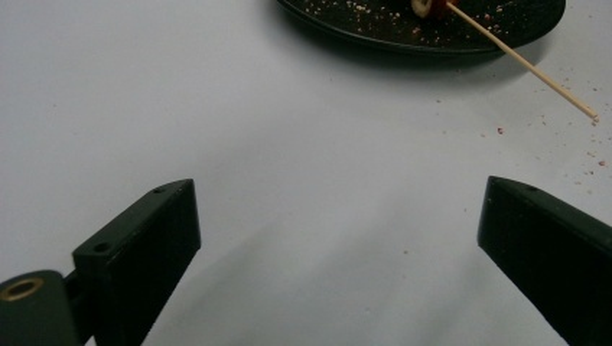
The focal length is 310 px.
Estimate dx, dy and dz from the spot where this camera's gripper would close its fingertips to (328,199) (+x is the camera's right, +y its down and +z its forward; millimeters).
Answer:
(0, 4, 25)

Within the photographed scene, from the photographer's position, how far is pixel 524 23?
0.633 feet

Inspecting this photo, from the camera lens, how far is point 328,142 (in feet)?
0.515

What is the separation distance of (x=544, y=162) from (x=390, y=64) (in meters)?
0.099

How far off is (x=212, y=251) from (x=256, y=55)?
127 millimetres

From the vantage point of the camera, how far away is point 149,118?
162 millimetres

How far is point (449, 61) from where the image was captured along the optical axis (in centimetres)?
19.8

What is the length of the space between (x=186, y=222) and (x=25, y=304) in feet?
0.128

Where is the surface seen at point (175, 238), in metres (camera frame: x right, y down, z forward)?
(-0.033, 0.016, 0.078)

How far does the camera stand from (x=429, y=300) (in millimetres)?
116

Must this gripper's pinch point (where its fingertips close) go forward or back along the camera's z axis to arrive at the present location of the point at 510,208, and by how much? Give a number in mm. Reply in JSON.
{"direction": "back", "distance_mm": 33}

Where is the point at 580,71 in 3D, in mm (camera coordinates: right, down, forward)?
(174, -65, 197)

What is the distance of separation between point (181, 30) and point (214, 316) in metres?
0.184

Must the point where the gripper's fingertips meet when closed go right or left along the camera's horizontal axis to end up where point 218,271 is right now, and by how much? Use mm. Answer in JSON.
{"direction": "left", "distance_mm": 43}

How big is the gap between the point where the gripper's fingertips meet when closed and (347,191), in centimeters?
2.9

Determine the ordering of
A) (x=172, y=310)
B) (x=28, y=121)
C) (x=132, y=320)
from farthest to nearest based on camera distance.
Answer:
1. (x=28, y=121)
2. (x=172, y=310)
3. (x=132, y=320)

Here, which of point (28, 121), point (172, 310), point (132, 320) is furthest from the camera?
point (28, 121)

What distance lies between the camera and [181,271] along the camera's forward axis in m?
0.081

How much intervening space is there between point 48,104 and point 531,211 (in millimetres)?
217

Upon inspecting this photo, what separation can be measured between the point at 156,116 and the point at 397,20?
0.528 feet

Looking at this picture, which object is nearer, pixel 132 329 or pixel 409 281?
pixel 132 329

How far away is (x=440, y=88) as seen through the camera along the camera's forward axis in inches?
7.19

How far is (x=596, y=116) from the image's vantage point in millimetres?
172

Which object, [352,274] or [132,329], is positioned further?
[352,274]

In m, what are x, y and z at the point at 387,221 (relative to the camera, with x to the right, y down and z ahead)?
(0.035, 0.021, 0.134)

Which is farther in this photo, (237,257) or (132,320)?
(237,257)

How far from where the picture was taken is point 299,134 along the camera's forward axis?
0.523ft
